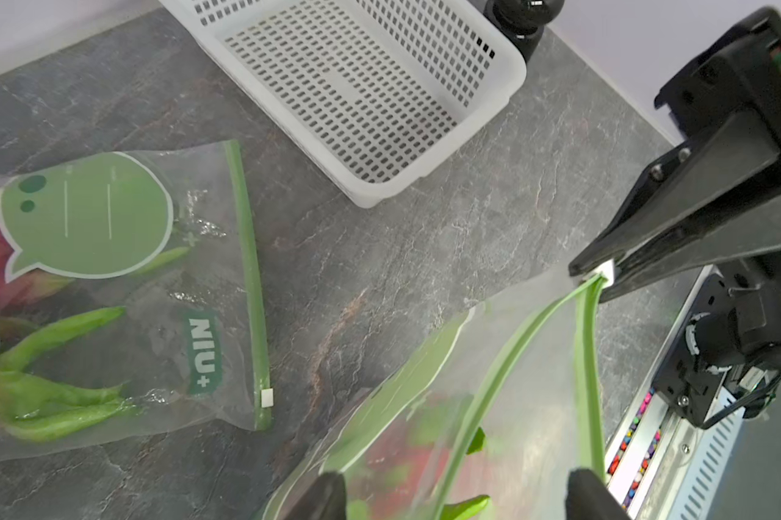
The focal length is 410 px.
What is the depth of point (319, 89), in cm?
50.5
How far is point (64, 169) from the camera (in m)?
0.326
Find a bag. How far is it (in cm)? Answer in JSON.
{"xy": [63, 319], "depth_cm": 30.0}
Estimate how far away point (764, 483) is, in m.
0.486
